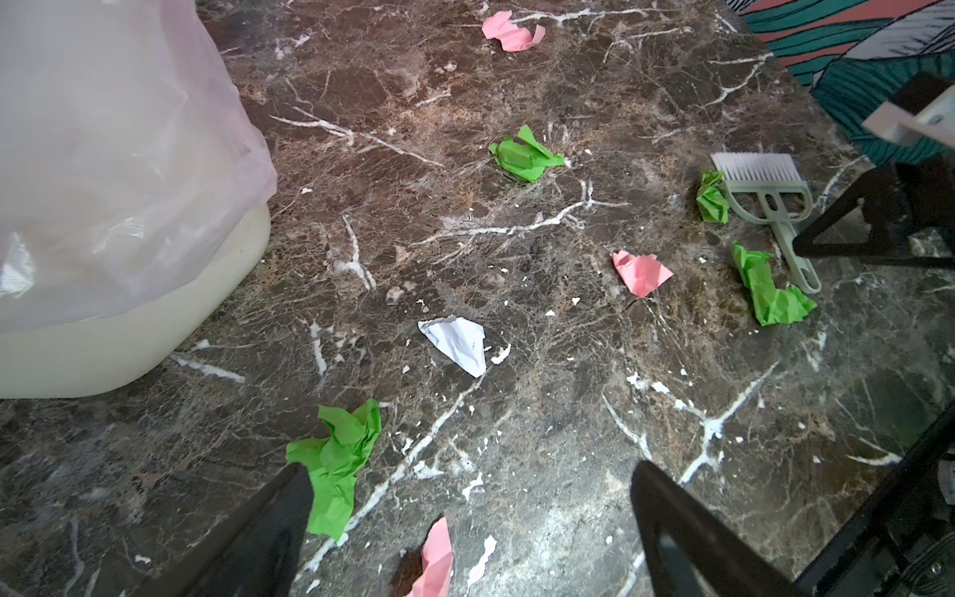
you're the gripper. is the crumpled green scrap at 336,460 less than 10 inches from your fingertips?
yes

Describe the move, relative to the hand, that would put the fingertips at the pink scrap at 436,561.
0.8 inches to the left; 6.5 inches down; 2.5 inches forward

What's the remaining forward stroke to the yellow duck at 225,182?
can't see any yellow duck

